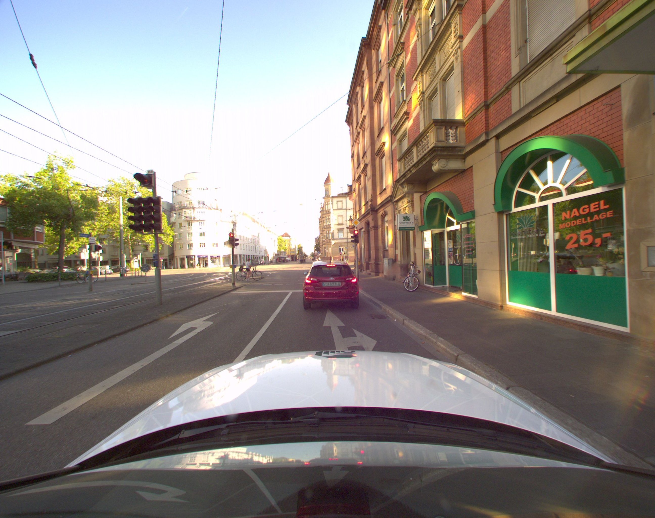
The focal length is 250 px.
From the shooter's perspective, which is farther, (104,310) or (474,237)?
(104,310)

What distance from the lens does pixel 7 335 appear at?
16.9 ft

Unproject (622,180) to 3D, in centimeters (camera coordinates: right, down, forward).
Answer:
(440, -114, 371)

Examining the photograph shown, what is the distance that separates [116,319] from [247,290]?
6154 mm

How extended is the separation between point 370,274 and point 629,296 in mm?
14815

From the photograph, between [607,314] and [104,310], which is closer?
[607,314]

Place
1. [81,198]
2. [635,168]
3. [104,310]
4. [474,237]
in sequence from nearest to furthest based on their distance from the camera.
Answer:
[635,168] < [474,237] < [104,310] < [81,198]

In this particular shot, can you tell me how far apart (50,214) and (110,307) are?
2495 cm

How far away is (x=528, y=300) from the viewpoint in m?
5.48

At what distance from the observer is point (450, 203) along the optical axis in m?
7.69

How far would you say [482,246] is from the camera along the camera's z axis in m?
6.65

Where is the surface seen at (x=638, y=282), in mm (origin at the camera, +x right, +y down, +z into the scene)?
(4481, 361, 3585)

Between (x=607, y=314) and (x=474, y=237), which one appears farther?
(x=474, y=237)

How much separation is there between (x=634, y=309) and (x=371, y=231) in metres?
14.8

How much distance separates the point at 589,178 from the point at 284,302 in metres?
8.04

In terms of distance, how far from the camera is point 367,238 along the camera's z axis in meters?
20.2

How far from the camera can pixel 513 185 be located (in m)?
5.70

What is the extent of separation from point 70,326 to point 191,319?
2.46 metres

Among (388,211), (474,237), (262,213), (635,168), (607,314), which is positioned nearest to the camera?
(635,168)

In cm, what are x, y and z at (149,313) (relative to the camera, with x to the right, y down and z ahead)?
(-517, 155, 695)

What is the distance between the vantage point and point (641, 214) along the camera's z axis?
3.54 metres

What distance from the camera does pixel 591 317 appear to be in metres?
4.24

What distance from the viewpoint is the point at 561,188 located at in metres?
4.66
